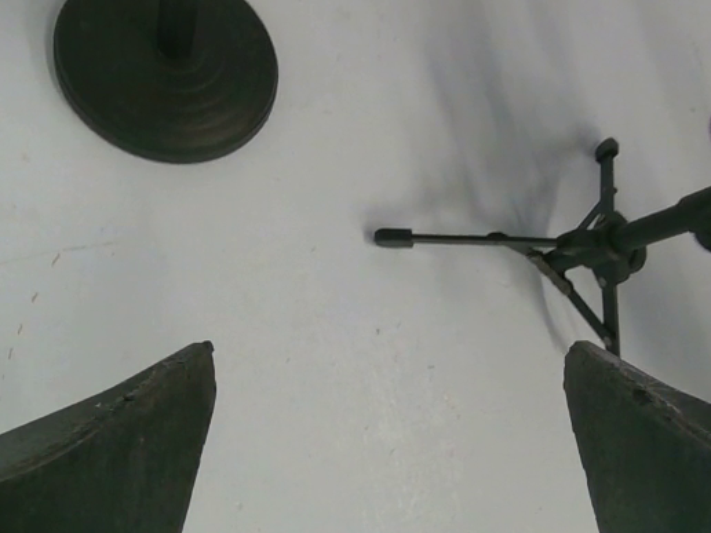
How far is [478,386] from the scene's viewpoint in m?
0.342

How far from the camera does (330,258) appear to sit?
0.329 metres

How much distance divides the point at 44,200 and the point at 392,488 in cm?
22.4

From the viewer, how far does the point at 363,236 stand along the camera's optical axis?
13.34 inches

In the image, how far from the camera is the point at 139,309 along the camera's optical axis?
29.2cm

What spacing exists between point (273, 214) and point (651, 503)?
0.843 ft

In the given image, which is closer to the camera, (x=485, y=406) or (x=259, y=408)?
(x=259, y=408)

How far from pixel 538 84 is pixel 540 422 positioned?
229 mm

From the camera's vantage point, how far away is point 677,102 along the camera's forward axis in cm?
45.3

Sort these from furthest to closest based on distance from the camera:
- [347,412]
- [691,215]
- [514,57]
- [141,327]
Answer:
[514,57]
[347,412]
[141,327]
[691,215]

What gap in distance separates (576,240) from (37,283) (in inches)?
10.61

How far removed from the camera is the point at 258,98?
1.064ft

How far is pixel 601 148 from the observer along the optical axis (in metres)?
0.406

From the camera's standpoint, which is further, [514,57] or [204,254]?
[514,57]

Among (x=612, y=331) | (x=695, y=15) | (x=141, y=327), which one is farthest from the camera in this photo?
(x=695, y=15)

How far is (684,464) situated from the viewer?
0.084 meters

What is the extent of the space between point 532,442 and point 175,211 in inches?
9.46

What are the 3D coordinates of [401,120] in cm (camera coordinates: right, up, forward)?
(2.9, 8.9, 36.4)

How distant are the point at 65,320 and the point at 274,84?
0.528ft

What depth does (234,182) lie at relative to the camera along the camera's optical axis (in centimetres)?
32.1

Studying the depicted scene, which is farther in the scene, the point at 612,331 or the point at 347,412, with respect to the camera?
the point at 612,331

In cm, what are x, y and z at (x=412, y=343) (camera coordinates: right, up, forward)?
(3.3, -4.4, 33.4)

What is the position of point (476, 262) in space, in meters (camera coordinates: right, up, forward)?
(0.074, 0.002, 0.360)
